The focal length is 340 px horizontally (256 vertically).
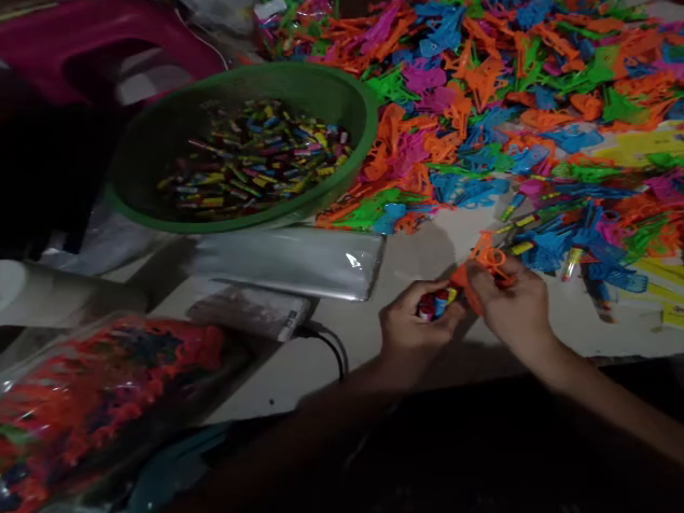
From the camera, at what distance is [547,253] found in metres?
0.374

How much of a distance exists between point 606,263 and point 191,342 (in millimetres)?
458

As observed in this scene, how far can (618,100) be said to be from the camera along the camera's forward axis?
396 mm

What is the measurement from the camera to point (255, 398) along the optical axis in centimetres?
44.9

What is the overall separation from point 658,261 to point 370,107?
420mm

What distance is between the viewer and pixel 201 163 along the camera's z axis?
0.516 meters

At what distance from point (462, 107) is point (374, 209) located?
0.228m

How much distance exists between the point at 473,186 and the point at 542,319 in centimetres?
27.4

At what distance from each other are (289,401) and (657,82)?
74.4cm

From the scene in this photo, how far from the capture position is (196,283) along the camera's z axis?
20.61 inches

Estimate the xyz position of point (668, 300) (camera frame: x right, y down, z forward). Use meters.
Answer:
(0.366, 0.068, 0.340)

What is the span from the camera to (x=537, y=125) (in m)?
0.446

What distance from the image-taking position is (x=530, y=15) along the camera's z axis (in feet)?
1.273

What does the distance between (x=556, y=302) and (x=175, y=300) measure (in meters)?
0.495

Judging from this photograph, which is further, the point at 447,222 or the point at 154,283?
the point at 154,283

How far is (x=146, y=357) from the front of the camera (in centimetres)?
38.8

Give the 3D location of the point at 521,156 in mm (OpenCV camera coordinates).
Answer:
(247, -181, 416)

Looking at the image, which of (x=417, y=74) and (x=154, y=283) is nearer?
(x=417, y=74)

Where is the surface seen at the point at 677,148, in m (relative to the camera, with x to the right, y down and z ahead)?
(0.468, -0.197, 0.383)

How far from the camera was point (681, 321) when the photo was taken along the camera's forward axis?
330 millimetres
